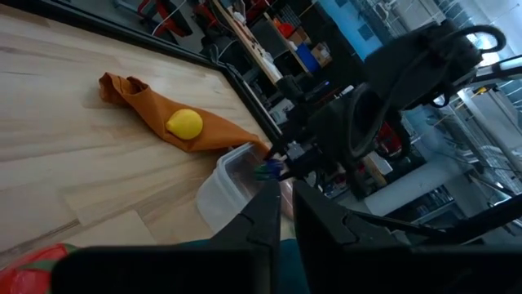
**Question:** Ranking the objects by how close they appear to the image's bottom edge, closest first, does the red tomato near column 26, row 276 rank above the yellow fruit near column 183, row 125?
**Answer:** yes

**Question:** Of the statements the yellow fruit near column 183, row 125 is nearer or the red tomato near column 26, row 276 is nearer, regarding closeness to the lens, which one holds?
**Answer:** the red tomato is nearer

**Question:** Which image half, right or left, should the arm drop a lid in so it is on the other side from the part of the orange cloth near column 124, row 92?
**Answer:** right

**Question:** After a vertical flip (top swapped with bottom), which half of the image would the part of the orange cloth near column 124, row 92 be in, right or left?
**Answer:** left

